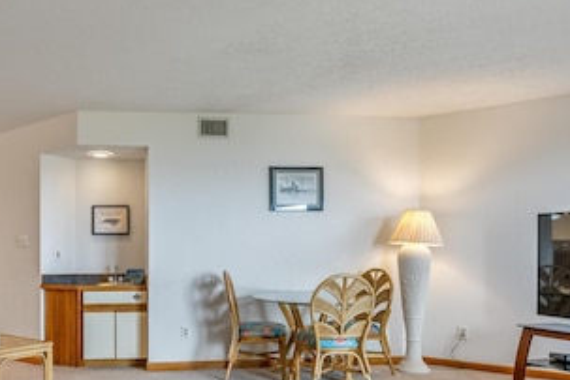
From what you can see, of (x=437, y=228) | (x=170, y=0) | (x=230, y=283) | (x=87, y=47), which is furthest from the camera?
(x=437, y=228)

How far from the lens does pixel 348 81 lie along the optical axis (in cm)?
465

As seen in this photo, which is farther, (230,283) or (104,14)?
(230,283)

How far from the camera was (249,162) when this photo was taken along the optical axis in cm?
549

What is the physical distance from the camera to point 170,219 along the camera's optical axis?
5.23 metres

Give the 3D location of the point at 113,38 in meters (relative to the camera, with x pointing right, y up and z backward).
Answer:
(-1.04, 0.90, -3.47)

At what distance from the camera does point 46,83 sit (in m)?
4.25

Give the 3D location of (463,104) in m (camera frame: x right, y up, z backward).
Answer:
(1.49, 0.71, -5.52)

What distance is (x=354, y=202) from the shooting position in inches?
225

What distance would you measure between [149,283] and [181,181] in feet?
3.22

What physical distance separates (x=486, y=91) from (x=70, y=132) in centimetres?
352

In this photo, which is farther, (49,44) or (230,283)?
(230,283)

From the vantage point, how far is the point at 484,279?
5528 mm

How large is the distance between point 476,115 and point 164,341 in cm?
348

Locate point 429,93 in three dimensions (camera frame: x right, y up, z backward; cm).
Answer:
(112, 75, -508)

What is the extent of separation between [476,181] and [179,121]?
274 centimetres

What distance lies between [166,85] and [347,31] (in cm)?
152

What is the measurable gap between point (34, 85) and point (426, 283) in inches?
146

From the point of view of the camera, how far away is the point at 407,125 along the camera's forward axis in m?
5.97

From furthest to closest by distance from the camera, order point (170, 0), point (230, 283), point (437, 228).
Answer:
1. point (437, 228)
2. point (230, 283)
3. point (170, 0)

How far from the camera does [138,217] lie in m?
6.02

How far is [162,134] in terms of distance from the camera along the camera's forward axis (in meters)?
5.28

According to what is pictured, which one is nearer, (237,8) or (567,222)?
(237,8)
